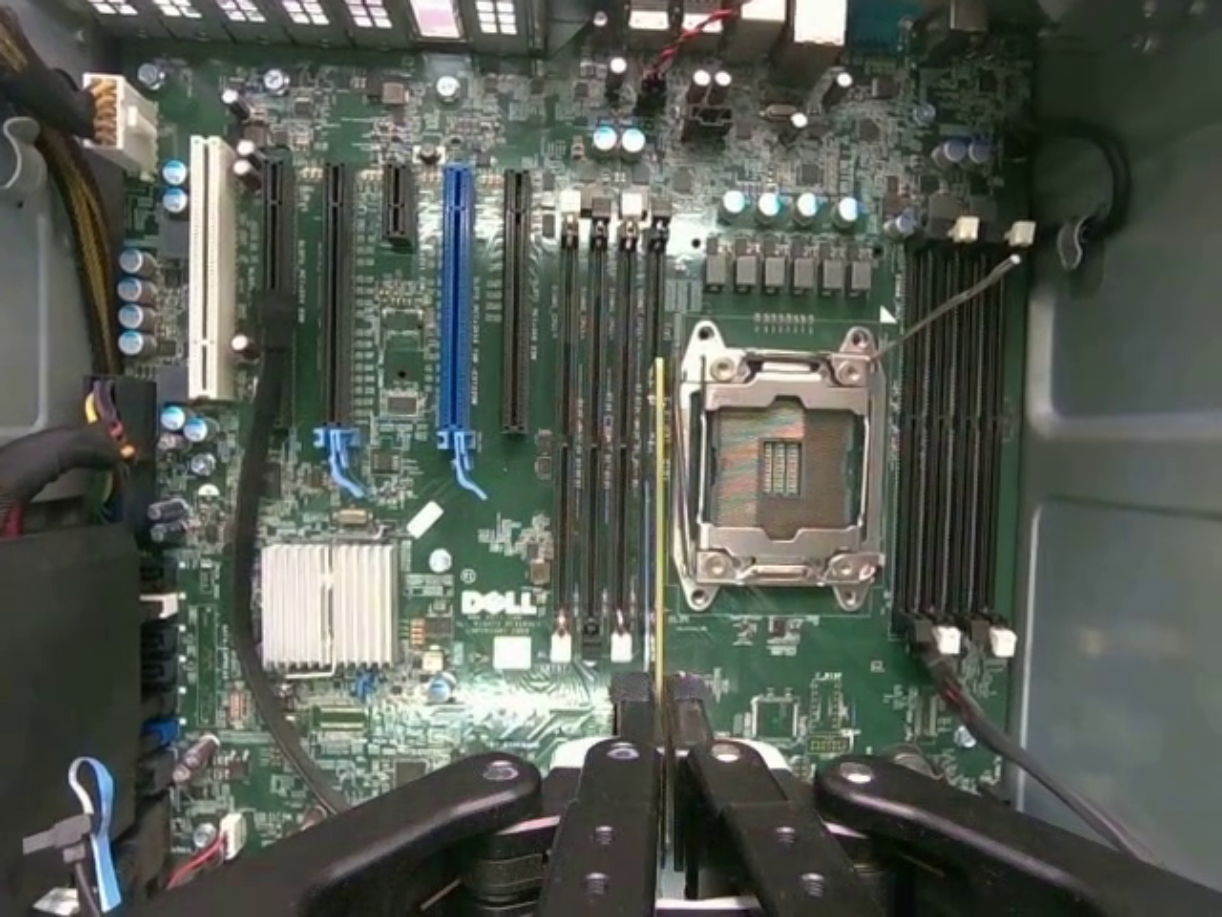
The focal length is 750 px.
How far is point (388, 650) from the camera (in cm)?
26.1
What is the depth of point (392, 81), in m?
0.261
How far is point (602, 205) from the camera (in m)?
0.247
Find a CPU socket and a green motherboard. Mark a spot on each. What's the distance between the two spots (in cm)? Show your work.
CPU socket: pixel (778, 428), depth ≈ 27.0 cm
Green motherboard: pixel (808, 669), depth ≈ 27.7 cm
Offset across the image ≈ 9.0 cm
Depth offset = 27.7 - 27.0 = 0.7 cm
Straight-line distance = √(offset across the image² + depth offset²) = √(9.0² + 0.7²) = 9.0 cm
